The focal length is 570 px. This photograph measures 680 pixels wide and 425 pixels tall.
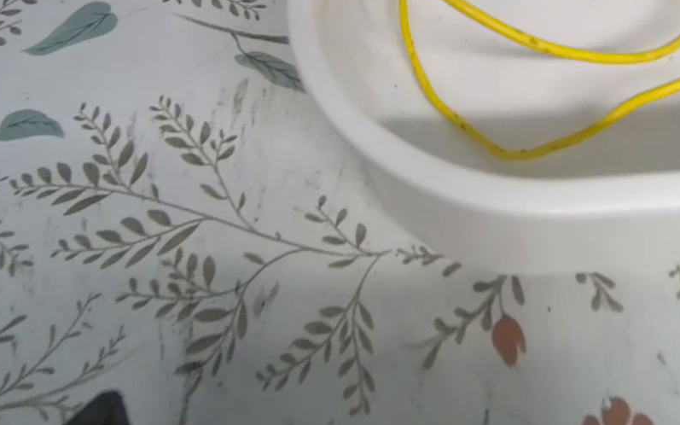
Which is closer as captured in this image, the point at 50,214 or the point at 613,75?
the point at 613,75

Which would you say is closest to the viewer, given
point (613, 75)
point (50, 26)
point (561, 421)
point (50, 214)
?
point (561, 421)

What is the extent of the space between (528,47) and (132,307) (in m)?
0.132

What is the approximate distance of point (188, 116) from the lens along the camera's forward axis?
189 mm

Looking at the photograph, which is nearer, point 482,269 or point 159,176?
point 482,269

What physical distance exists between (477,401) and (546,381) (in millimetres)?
17

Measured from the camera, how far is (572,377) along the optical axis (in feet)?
0.456

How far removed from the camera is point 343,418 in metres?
0.146

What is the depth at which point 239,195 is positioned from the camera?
17.4 centimetres

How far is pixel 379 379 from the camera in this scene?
0.148 m

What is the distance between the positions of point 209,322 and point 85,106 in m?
0.085

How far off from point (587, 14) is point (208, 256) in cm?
13.6

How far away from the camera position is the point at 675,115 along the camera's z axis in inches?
6.07

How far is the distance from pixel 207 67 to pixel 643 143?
140 millimetres

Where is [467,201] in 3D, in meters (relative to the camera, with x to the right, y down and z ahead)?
(0.021, -0.002, 0.091)

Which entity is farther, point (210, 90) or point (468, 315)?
point (210, 90)

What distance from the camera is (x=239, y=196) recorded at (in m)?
0.174

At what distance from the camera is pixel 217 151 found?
0.182 m

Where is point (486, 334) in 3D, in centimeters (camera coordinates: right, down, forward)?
(3.7, 2.7, 14.7)

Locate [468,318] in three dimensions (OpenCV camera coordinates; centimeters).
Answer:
(3.3, 2.4, 14.9)

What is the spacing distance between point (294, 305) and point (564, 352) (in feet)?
0.224

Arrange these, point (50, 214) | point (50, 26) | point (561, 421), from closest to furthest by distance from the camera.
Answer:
point (561, 421) < point (50, 214) < point (50, 26)

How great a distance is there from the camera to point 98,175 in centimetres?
18.6
